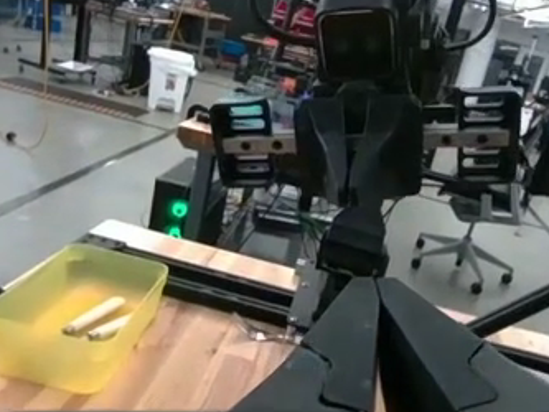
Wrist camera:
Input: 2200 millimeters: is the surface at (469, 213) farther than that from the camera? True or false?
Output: True.
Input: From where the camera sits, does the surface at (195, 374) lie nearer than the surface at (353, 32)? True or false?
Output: False.
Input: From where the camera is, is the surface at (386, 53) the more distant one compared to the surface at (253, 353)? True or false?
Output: False.
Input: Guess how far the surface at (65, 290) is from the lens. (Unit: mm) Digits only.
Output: 683
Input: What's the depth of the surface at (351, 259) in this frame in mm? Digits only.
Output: 672
